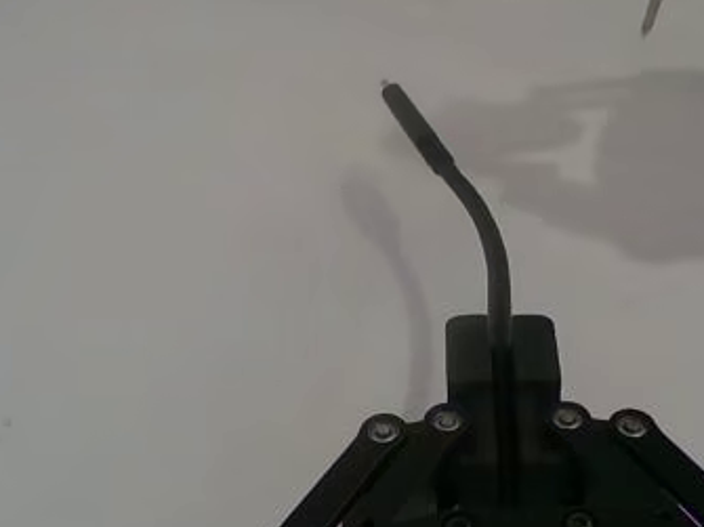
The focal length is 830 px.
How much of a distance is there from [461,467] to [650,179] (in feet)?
0.487

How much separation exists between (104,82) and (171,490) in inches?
7.74

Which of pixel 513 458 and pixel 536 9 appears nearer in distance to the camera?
pixel 513 458

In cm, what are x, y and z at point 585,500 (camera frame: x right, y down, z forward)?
(3.8, 3.9, 13.0)

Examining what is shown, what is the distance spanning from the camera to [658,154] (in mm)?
263

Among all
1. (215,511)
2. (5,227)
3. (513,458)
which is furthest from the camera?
(5,227)

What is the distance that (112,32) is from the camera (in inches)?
14.81

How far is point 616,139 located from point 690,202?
0.038m

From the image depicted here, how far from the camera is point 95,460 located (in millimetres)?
217

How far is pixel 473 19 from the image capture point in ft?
1.115

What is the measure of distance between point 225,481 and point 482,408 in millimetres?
81

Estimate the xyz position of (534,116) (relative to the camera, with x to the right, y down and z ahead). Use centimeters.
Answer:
(6.4, -5.2, 28.7)

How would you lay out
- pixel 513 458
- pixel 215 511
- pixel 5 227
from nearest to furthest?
1. pixel 513 458
2. pixel 215 511
3. pixel 5 227

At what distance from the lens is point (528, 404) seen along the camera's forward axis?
15.2cm

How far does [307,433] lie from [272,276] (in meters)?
0.059

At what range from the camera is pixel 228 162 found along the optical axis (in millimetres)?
297

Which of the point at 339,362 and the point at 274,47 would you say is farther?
the point at 274,47

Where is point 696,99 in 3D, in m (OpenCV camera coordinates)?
(0.121, -0.058, 0.280)

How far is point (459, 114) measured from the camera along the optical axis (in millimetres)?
295

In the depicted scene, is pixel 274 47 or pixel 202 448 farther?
pixel 274 47

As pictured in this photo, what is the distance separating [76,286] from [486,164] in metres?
0.134

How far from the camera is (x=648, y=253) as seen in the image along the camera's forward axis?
0.234 metres

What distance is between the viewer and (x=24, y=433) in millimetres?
228
